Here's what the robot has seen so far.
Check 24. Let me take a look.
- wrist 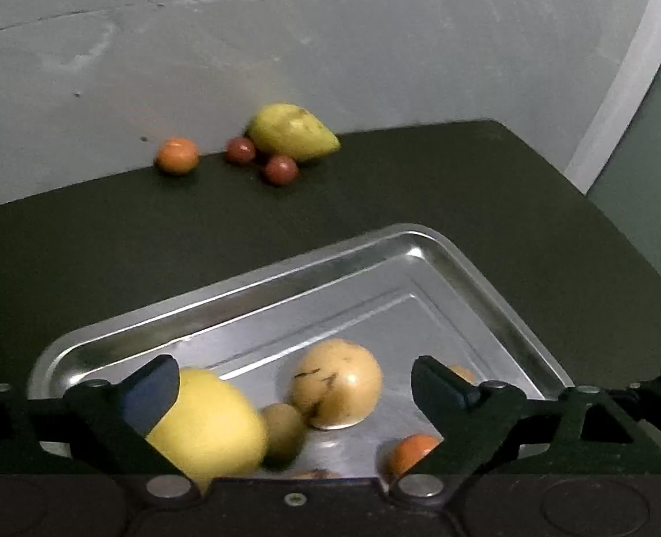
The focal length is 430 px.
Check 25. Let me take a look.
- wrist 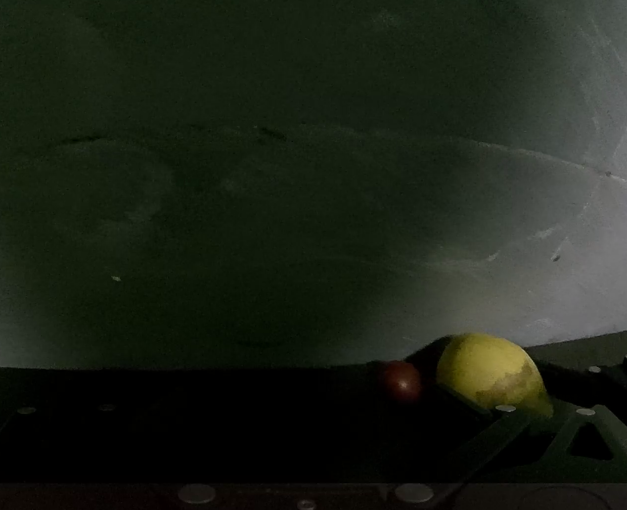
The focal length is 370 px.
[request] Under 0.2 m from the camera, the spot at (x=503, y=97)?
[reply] yes
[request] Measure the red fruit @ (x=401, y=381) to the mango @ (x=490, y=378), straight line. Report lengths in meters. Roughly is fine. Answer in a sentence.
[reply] The real-world distance between the red fruit @ (x=401, y=381) and the mango @ (x=490, y=378) is approximately 0.04 m.
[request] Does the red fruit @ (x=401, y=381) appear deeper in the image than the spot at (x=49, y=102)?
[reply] yes
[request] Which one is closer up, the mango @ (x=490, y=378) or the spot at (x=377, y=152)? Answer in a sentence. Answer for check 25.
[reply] Of the mango @ (x=490, y=378) and the spot at (x=377, y=152), nearest the camera position is the spot at (x=377, y=152).
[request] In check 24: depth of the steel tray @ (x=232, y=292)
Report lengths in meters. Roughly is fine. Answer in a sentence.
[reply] From where the picture was taken, the steel tray @ (x=232, y=292) is about 0.25 m away.
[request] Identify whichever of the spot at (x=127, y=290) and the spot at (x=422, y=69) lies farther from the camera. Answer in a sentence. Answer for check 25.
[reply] Of the pair the spot at (x=127, y=290) and the spot at (x=422, y=69), the one farther out is the spot at (x=127, y=290).
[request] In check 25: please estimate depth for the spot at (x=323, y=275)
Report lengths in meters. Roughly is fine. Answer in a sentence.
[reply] Looking through the camera, the spot at (x=323, y=275) is about 0.15 m away.
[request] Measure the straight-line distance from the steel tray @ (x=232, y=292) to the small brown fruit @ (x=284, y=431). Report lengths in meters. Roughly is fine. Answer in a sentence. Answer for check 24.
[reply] The segment joining the steel tray @ (x=232, y=292) and the small brown fruit @ (x=284, y=431) has a length of 0.09 m.
